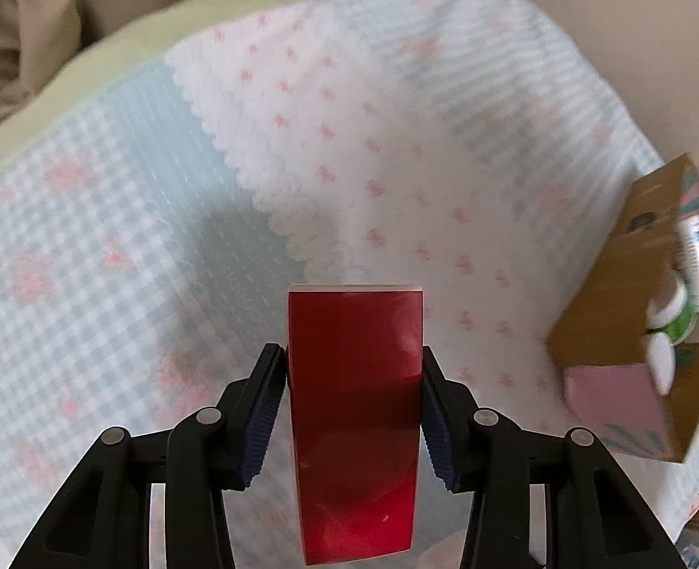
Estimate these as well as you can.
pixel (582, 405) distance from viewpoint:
21.0cm
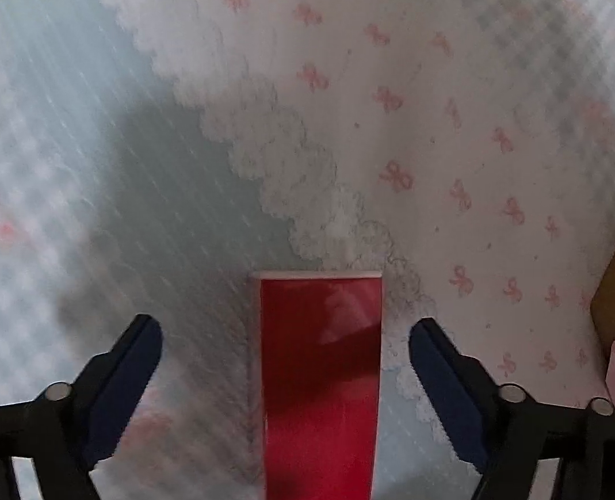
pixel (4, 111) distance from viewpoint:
9.7cm
